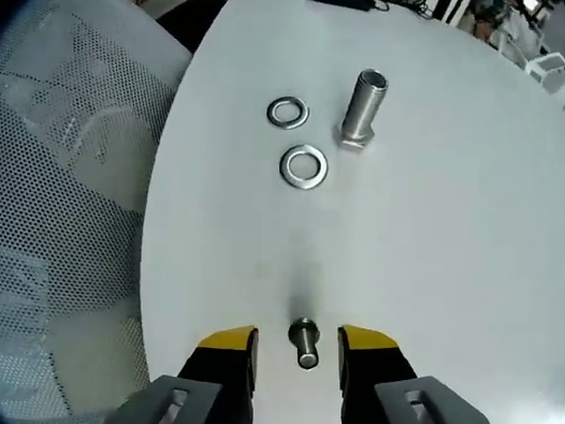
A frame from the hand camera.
Checking: how far is pixel (249, 110) from my camera right now?
A: 189 millimeters B: 381 millimeters C: 770 millimeters
A

Can you tell me which is farther away, pixel (299, 377) or pixel (446, 67)?
A: pixel (299, 377) B: pixel (446, 67)
B

What's the z-distance of pixel (244, 185) from the camera?
A: 60 millimeters B: 290 millimeters C: 101 millimeters D: 171 millimeters
D

